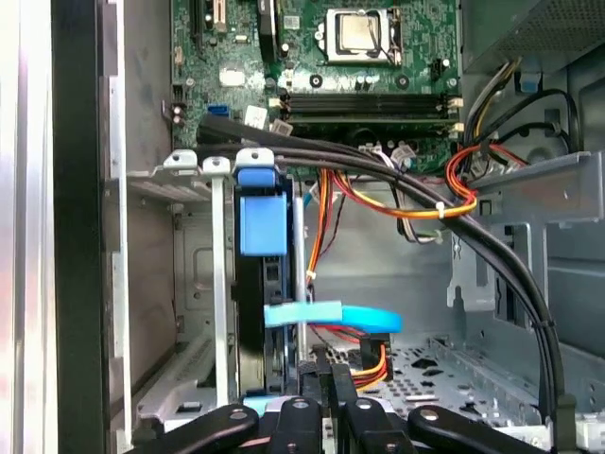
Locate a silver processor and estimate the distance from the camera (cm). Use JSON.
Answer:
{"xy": [359, 32], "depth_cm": 31.3}

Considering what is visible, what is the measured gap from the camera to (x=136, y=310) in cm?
22.4

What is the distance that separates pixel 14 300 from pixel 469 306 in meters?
0.374

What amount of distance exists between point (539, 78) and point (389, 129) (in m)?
0.160

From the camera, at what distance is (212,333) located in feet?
1.045

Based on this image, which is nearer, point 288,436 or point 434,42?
point 288,436

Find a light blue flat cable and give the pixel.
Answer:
[331, 317]

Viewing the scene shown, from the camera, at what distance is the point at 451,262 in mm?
277

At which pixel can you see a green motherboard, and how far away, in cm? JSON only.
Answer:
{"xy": [311, 57], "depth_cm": 31.7}

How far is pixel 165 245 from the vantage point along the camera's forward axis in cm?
29.8

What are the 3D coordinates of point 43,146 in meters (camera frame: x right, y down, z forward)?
(-0.225, -0.074, 0.320)

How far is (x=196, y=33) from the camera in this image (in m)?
0.303

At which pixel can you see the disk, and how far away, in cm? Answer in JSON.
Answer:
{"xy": [259, 293], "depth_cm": 17.7}

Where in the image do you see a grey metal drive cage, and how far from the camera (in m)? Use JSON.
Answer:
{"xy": [203, 284], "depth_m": 0.323}

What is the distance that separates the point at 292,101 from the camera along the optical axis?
30.7 centimetres

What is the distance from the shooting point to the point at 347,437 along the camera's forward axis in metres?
0.102

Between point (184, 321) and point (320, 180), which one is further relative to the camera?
point (184, 321)

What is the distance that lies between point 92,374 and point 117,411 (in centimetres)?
2.3

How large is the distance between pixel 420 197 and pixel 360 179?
86 mm

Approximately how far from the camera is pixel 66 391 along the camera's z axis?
0.494 ft

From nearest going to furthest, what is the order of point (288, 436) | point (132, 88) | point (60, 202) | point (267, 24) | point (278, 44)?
1. point (288, 436)
2. point (60, 202)
3. point (132, 88)
4. point (267, 24)
5. point (278, 44)

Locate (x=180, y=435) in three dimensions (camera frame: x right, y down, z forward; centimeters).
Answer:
(-3.1, 5.1, 9.3)
